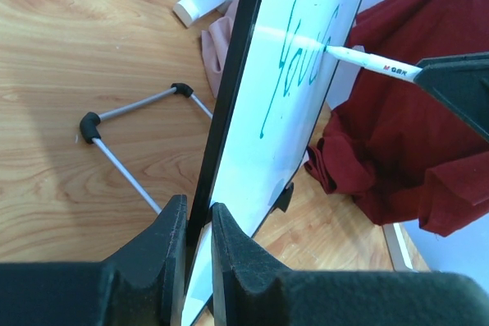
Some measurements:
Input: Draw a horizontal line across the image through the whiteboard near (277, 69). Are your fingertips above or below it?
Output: below
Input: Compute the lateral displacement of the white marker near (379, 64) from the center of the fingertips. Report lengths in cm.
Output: right by 11.8 cm
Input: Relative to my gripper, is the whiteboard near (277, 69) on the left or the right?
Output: right
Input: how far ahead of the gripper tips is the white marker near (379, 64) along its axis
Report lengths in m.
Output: 0.122 m
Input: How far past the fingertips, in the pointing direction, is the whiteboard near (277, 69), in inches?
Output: 1.8 in
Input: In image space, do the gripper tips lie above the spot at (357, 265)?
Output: yes
